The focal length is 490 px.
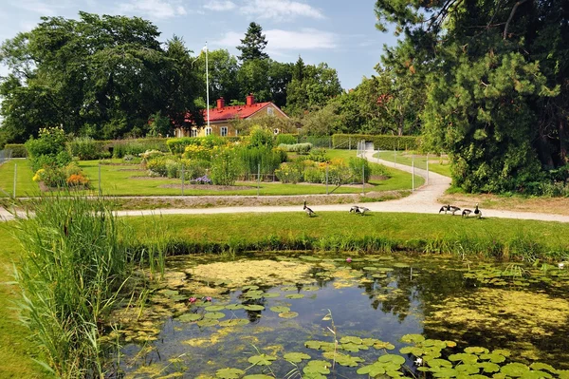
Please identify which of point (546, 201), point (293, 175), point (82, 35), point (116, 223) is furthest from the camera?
point (82, 35)

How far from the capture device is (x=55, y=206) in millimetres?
6852

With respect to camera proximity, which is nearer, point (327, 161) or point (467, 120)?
point (467, 120)

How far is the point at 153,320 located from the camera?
23.3 ft

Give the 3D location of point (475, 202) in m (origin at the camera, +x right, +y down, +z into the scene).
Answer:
(6.59, 0.46, 16.88)

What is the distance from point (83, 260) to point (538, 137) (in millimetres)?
16875

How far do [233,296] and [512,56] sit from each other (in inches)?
499

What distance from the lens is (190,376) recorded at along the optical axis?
18.0 feet

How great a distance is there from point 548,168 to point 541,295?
11.4m

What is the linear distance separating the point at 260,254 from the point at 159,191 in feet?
25.0

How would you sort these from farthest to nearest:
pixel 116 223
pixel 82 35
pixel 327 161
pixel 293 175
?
pixel 82 35, pixel 327 161, pixel 293 175, pixel 116 223

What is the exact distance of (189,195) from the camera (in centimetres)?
1727

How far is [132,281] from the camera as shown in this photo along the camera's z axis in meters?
8.66

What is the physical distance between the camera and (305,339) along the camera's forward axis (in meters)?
6.49

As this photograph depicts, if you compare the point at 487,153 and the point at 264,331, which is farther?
the point at 487,153

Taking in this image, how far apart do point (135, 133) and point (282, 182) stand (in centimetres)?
3073

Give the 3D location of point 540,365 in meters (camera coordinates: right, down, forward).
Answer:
(2.92, 2.00, 5.59)

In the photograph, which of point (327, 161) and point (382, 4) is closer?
point (382, 4)

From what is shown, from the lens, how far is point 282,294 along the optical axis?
8383 mm

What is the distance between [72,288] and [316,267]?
535 centimetres

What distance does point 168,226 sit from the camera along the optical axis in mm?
12258

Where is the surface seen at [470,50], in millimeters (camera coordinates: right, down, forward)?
(6400, -4755, 16812)

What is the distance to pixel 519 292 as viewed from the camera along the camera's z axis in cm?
846
